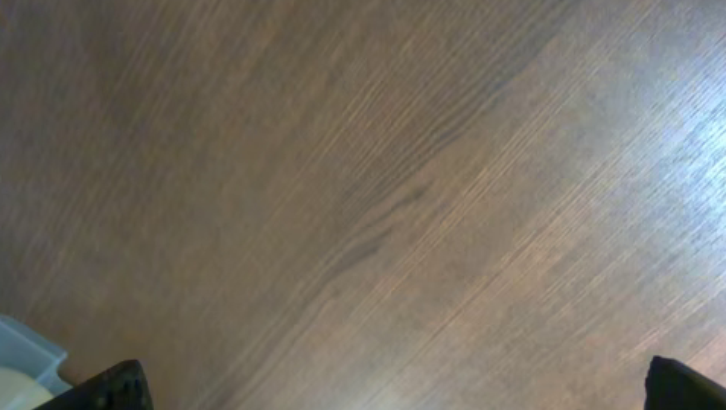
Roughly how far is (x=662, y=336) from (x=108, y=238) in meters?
0.396

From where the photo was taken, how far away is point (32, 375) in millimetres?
400

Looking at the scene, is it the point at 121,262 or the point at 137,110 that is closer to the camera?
the point at 137,110

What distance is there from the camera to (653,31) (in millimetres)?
268

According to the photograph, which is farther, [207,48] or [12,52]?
[12,52]

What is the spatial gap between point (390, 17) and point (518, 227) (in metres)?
0.153

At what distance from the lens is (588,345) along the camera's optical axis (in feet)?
1.084

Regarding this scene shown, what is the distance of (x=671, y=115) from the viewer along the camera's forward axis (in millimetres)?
279

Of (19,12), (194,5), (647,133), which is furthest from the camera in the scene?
(19,12)

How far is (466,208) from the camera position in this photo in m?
0.317

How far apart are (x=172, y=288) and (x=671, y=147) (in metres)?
0.351

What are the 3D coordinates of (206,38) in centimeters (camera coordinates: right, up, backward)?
(-9.8, 10.4, -31.4)

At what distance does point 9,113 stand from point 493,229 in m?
0.342

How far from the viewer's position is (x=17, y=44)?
0.337 metres

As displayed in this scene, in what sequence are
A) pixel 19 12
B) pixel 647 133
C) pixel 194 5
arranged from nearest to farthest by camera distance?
pixel 647 133, pixel 194 5, pixel 19 12

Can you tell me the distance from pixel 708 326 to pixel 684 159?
0.383 ft

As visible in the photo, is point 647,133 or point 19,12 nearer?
point 647,133

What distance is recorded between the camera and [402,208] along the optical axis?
325 mm

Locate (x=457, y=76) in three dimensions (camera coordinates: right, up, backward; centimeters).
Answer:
(5.7, 7.7, -29.4)

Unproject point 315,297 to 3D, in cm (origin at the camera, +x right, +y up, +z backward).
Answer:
(-3.3, -6.6, -35.5)

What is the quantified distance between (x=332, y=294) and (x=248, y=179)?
0.099 metres

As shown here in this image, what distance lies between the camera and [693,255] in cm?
30.0

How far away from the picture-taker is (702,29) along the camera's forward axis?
26.4 cm
